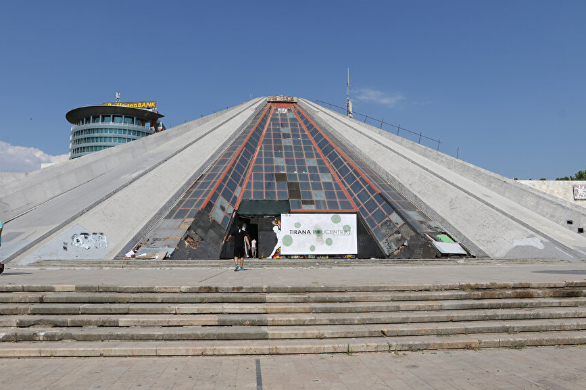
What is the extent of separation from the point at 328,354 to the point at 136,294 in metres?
4.19

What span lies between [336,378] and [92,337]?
4162 millimetres

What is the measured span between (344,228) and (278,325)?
14.5 meters

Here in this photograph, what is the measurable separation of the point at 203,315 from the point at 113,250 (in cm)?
1124

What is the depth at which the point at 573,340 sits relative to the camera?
19.6 feet

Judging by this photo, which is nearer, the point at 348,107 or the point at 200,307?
the point at 200,307

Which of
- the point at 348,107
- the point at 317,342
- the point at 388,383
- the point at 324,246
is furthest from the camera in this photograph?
the point at 348,107

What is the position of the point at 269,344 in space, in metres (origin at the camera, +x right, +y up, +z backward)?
(-0.39, -2.48, -5.61)

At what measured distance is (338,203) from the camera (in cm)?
2188

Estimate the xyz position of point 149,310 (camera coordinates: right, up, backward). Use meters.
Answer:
(-2.72, -2.20, -6.44)

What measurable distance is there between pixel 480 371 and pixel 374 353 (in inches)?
60.2

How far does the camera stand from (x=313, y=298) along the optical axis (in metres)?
6.89

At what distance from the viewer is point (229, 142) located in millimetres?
25204

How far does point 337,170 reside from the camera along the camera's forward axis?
80.7ft

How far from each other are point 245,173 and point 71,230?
10.7 m

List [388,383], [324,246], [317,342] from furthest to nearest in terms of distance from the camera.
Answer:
[324,246], [317,342], [388,383]

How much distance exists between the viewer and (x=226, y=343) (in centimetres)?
569

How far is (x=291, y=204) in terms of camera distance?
21505mm

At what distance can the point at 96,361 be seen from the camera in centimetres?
510

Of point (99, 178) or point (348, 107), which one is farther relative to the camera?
point (348, 107)

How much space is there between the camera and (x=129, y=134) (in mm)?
73791

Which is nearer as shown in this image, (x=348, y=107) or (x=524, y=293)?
(x=524, y=293)

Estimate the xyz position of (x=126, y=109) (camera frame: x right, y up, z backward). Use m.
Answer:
(-36.04, 18.55, -72.89)
